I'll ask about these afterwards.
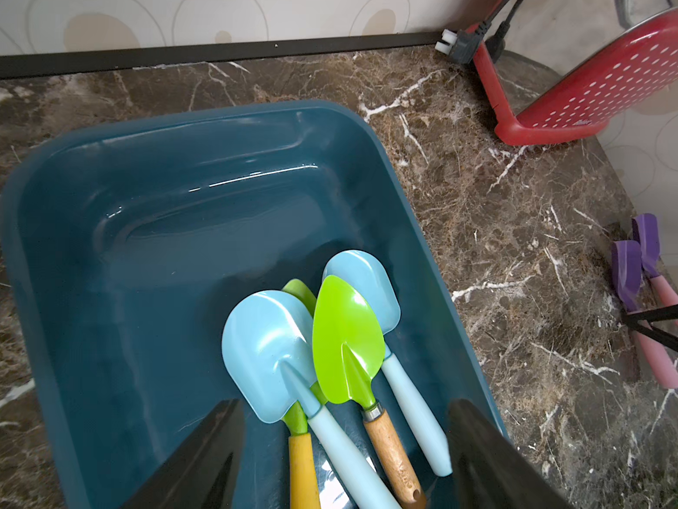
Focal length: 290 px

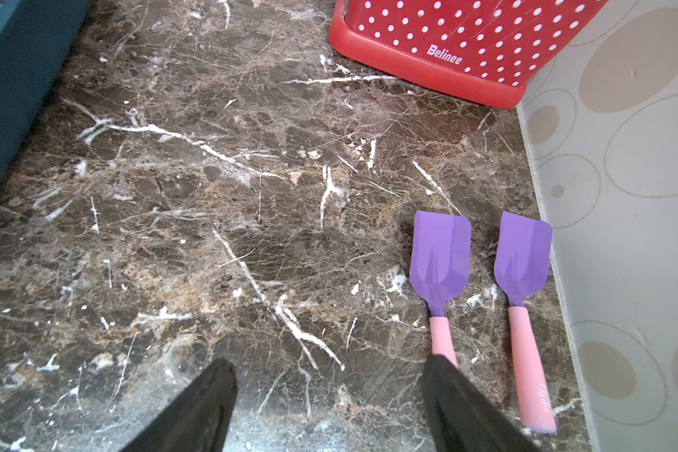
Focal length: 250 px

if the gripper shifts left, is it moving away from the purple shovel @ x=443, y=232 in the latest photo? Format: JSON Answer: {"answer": true}
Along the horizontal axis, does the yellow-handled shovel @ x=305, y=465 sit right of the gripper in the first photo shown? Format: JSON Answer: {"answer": false}
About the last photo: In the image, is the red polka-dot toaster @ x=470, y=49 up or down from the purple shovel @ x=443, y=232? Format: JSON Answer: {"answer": "up"}
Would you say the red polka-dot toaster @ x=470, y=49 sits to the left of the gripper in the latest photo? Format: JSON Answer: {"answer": false}
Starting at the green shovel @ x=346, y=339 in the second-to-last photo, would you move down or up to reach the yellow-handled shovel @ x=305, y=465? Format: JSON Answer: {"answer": "down"}
